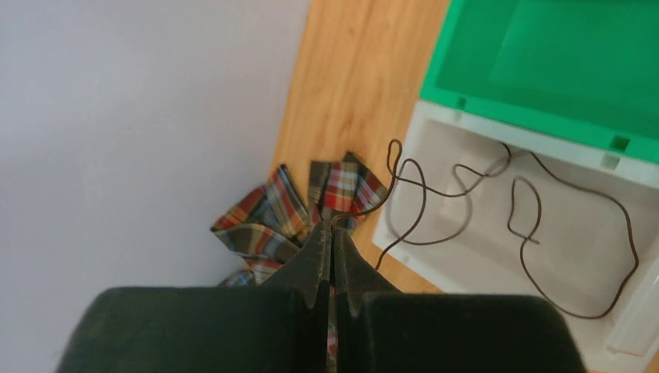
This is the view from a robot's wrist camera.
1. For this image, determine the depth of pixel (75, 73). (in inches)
13.2 in
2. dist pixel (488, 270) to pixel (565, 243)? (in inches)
2.3 in
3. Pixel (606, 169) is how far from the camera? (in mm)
167 mm
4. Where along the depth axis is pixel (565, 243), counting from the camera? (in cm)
24.5 cm
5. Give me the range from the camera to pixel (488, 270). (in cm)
26.9 cm
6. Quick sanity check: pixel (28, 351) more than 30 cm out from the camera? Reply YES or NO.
YES
